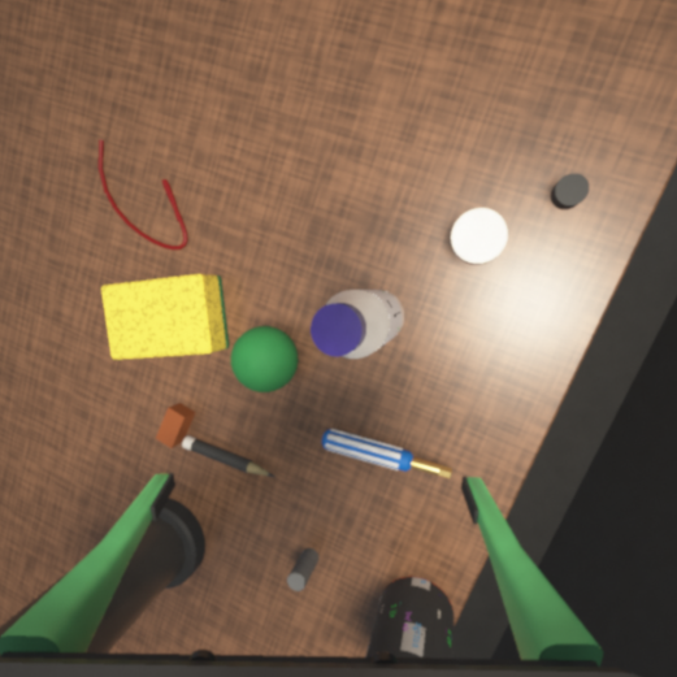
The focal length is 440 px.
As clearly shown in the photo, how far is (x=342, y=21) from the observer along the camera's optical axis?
35.4 centimetres

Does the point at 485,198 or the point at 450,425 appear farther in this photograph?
the point at 450,425

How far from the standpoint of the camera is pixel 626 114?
1.015 feet

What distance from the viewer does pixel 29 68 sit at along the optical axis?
17.25 inches

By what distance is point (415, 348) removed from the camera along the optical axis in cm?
36.6

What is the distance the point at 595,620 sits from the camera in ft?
2.622

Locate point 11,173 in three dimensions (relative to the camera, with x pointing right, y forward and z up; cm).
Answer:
(-33.7, 45.8, 16.9)

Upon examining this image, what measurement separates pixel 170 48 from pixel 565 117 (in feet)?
1.107

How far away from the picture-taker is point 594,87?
31.3 cm

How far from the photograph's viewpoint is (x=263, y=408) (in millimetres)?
410

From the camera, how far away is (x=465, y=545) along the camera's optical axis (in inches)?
14.66

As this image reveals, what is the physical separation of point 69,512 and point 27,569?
0.106 meters

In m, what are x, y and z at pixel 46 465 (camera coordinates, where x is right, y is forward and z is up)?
(-0.326, 0.490, -0.143)

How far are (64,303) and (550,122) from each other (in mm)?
476

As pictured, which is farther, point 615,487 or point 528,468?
point 615,487

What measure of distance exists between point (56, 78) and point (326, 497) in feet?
1.564

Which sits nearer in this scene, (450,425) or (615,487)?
(450,425)
